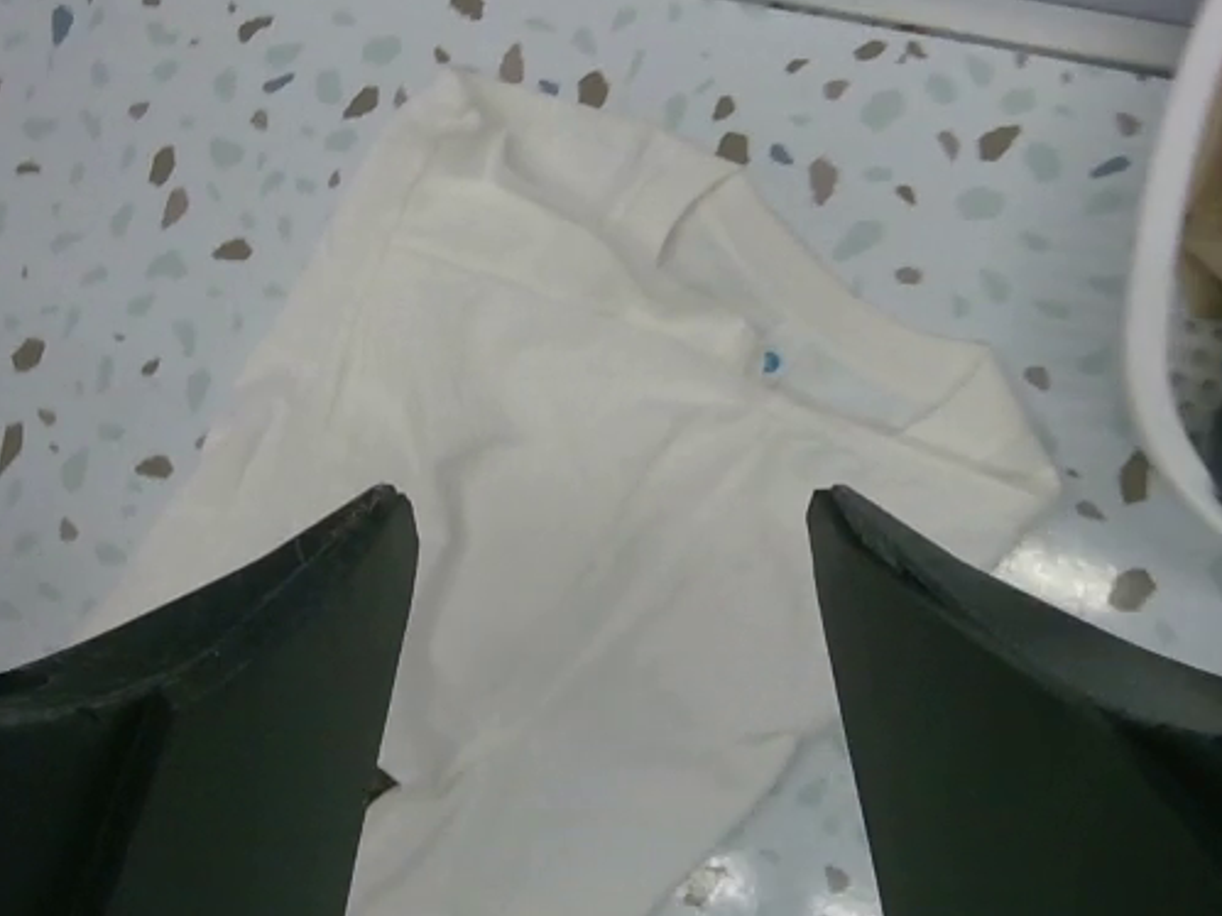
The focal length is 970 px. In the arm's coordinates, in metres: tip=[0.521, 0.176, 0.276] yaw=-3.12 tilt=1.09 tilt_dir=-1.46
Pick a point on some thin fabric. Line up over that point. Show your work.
Thin fabric: at (557, 329)
Going straight down, the gripper lands at: (711, 560)
Gap right in the image ≈ -0.065 m
Gap up in the image ≈ 0.099 m
Image right, in the arm's axes = (cos(yaw), sin(yaw)) = (cos(-3.12), sin(-3.12)) = (-1.000, -0.022)
Image up, in the arm's axes = (-sin(yaw), cos(yaw)) = (0.022, -1.000)
Move = gap right × image right + gap up × image up = -0.065 × (-1.000, -0.022) + 0.099 × (0.022, -1.000) = (0.067, -0.098) m
Goal = tip + move = (0.521, 0.176) + (0.067, -0.098) = (0.588, 0.078) m
Distance to move = √(0.067² + (-0.098)²) = 0.119 m
Lined up already (within 0.02 m)? 0.119 ≥ 0.02, so no
